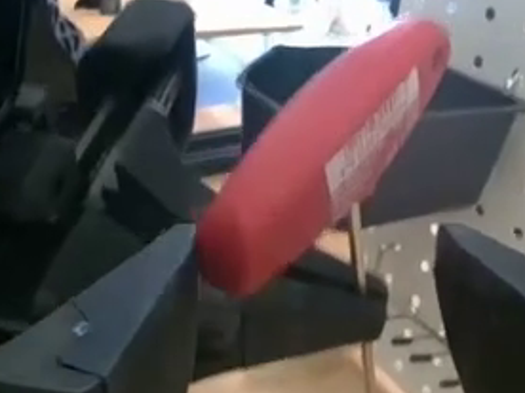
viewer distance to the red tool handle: 11.1 centimetres
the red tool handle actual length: 6.8 centimetres
